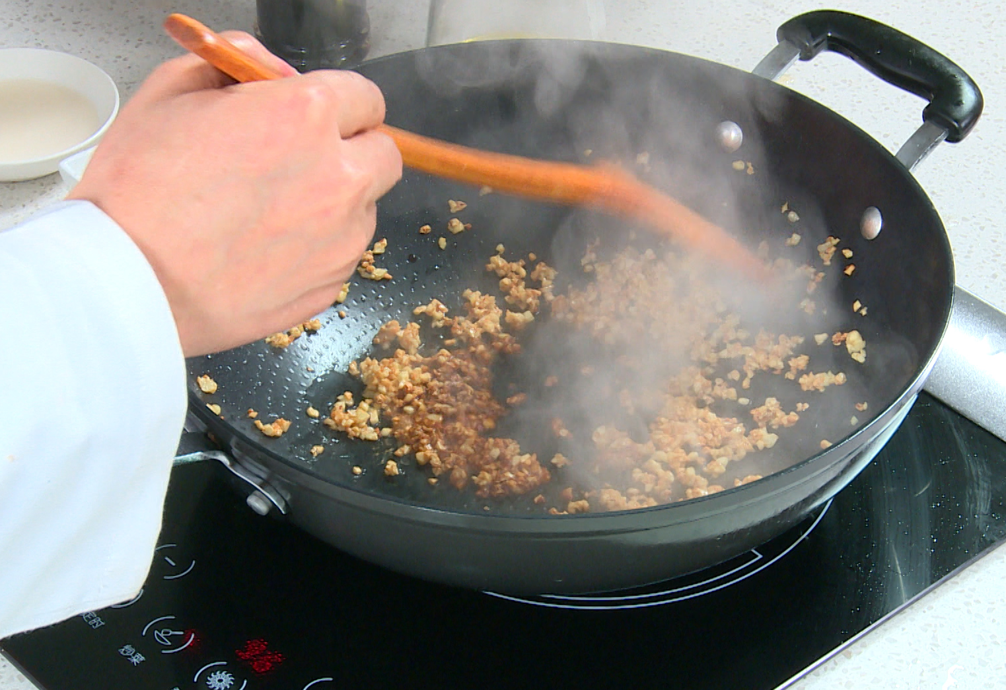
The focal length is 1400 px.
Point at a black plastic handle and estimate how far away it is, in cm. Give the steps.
Pixel: (892, 65)
Endpoints: (798, 16), (981, 111)
Size in pixels = sqrt((981 - 798)^2 + (111 - 16)^2) = 206 px
Real size: about 8.6 cm
Distance from the camera = focal length * real size / size in pixels = 1400 * 8.6 / 206 = 58.4 cm
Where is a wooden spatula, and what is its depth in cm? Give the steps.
Pixel: (510, 167)
Endpoints: (164, 26), (763, 272)
Size in pixels = sqrt((763 - 164)^2 + (272 - 26)^2) = 648 px
Real size: about 26.9 cm
Distance from the camera = focal length * real size / size in pixels = 1400 * 26.9 / 648 = 58.1 cm
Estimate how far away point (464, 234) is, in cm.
66.5
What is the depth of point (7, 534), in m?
0.405
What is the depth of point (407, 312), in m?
0.643
